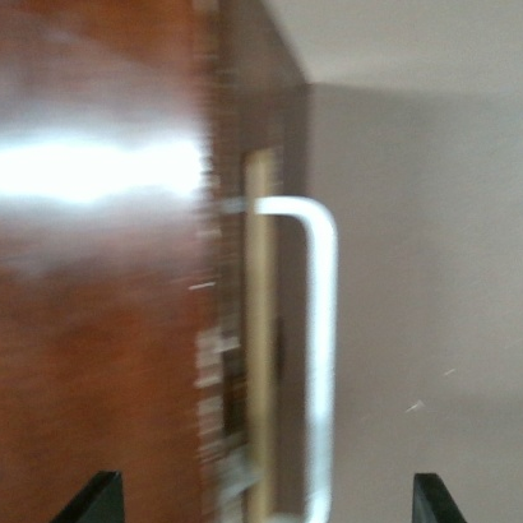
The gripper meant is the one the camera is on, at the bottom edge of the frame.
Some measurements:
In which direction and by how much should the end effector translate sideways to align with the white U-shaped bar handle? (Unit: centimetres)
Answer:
Approximately 2.1 centimeters to the right.
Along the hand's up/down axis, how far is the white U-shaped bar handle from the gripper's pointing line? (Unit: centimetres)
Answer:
Offset is 7.3 centimeters up.
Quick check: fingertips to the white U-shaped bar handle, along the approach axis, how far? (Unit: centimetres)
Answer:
Around 6.9 centimeters to go.
